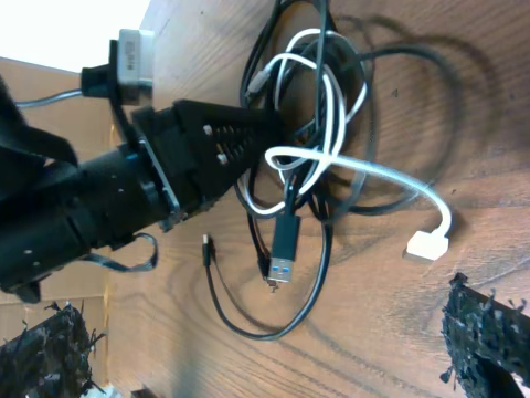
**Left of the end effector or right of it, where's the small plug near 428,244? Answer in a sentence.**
Relative to the gripper, the small plug near 428,244 is on the right.

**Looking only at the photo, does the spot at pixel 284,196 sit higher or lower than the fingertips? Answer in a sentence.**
The spot at pixel 284,196 is higher in the photo.

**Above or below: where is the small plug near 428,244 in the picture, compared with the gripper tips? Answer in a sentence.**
In the picture, the small plug near 428,244 is above the gripper tips.

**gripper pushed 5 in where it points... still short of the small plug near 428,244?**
no

